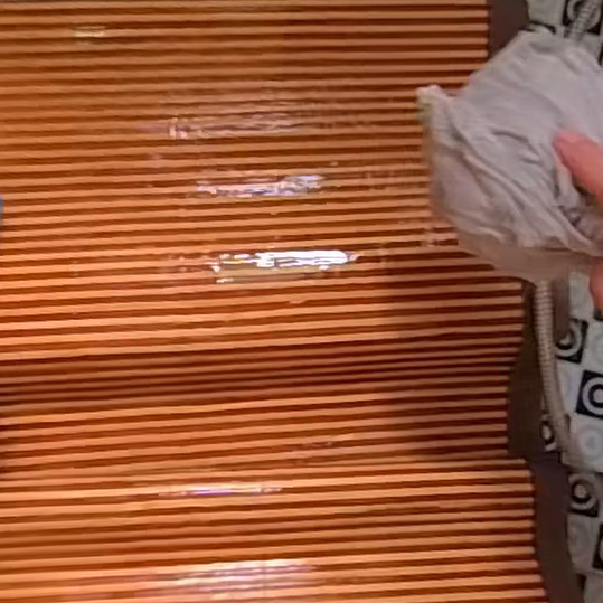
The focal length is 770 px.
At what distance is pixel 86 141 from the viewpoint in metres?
0.553

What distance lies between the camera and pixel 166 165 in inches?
21.83

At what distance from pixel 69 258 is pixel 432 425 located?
0.929 feet

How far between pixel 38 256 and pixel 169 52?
18.2cm

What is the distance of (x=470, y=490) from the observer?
55.9 cm

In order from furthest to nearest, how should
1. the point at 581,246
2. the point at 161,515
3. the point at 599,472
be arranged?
1. the point at 599,472
2. the point at 161,515
3. the point at 581,246

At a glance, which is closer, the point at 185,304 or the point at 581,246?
the point at 581,246

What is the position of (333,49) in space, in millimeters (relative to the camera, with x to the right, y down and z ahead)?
(24, -189, 577)

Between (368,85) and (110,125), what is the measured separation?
0.192m

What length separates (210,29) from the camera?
1.889 ft

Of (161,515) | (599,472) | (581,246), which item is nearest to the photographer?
(581,246)

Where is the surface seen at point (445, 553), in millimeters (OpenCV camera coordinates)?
(102, 177, 547)

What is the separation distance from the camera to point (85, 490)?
0.508 metres

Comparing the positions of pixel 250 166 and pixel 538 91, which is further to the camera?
pixel 250 166

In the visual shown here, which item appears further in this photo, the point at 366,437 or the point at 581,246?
the point at 366,437

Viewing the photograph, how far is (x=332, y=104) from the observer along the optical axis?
571mm

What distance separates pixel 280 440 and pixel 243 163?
0.201 m

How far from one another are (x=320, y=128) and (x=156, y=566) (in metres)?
0.329

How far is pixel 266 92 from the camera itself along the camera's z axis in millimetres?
573

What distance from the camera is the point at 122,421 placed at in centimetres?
52.2

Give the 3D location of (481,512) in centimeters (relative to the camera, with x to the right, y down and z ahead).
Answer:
(12.9, 15.1, 55.4)

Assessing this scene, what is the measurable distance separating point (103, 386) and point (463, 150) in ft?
0.927

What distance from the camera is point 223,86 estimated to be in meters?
0.571
